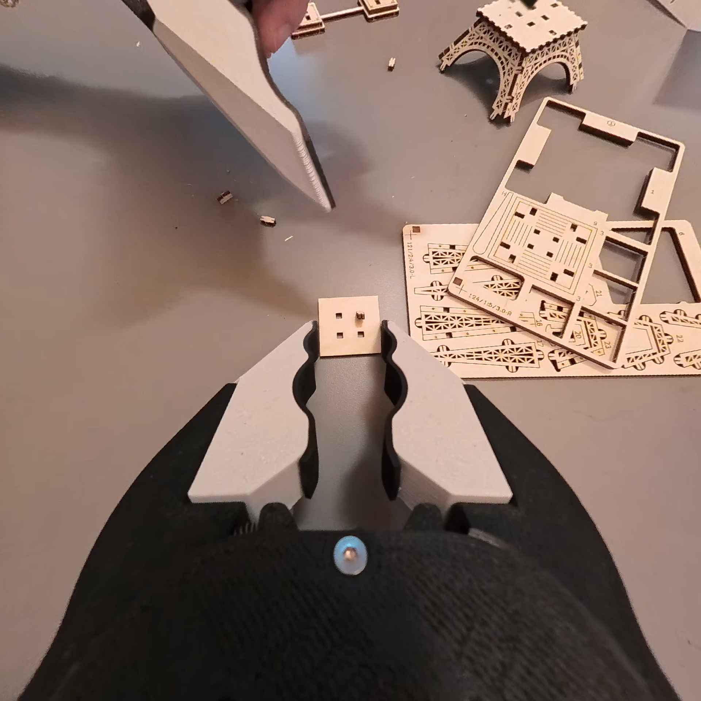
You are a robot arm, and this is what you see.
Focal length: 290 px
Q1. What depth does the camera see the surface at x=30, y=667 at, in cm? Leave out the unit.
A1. 11.6

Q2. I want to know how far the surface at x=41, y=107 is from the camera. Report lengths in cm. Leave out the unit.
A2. 19.8

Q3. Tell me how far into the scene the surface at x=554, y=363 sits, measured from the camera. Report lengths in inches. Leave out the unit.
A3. 5.8

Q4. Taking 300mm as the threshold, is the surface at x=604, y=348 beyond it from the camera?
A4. No.

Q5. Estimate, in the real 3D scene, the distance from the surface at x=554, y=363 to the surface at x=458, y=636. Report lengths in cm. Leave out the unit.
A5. 14.1

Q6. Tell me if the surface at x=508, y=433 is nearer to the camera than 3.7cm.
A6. No.

